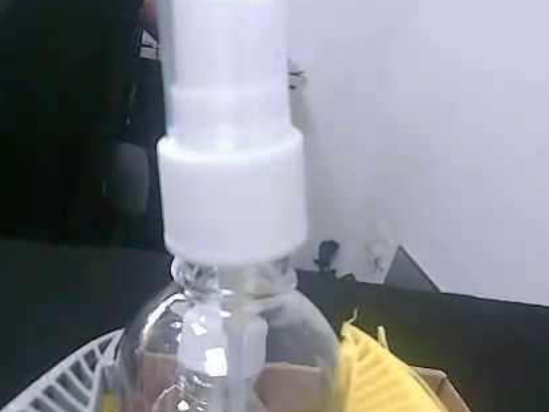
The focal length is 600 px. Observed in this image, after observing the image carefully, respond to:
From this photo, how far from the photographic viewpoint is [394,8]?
1.43 meters

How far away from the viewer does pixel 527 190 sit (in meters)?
0.99

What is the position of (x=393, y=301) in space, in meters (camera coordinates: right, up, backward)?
(0.092, -0.075, -0.479)

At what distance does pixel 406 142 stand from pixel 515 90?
0.35 meters

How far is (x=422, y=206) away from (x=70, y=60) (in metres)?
0.90

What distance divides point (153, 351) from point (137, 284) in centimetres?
31.9

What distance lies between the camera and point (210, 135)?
0.09m

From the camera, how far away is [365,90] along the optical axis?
1.52 m

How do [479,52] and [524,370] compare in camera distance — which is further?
[479,52]

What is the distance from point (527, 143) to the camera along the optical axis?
1.00 metres

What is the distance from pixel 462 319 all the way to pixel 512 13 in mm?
743

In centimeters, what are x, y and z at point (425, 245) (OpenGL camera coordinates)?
(30.3, -8.2, -126.0)

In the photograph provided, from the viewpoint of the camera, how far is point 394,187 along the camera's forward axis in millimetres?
1404

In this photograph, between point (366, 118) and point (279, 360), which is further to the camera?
point (366, 118)

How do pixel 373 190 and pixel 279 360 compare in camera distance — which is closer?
pixel 279 360

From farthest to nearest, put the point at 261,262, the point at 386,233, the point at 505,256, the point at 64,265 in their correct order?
the point at 386,233 > the point at 505,256 > the point at 64,265 > the point at 261,262

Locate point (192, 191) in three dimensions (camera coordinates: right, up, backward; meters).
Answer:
(-0.013, 0.002, -0.093)

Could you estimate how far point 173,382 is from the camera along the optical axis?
9.8 cm

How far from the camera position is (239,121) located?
91 millimetres

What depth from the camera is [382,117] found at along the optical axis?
1480 millimetres

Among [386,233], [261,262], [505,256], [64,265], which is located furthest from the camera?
[386,233]

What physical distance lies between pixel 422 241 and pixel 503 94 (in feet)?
1.12

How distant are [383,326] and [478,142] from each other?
2.493 feet
